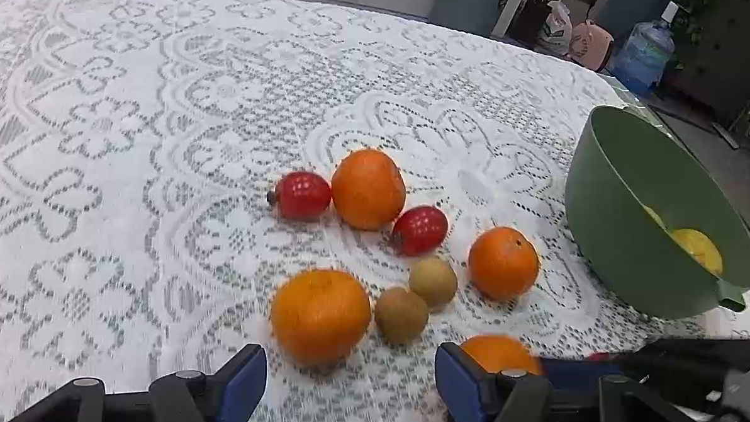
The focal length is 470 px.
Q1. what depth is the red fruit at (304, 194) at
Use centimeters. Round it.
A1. ~26 cm

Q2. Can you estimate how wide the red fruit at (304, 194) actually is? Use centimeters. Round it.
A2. ~3 cm

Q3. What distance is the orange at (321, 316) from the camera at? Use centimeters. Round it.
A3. ~20 cm

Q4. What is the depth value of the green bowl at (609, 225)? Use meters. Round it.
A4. ~0.29 m

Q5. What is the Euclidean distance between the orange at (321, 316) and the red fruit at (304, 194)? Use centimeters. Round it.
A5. ~9 cm

